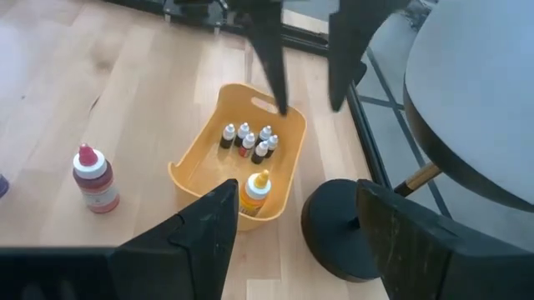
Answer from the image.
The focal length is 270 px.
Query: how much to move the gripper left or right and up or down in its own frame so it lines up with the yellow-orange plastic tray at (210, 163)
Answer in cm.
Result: left 9.5 cm; down 11.1 cm
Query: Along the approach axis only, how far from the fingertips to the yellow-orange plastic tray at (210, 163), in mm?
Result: 282 mm
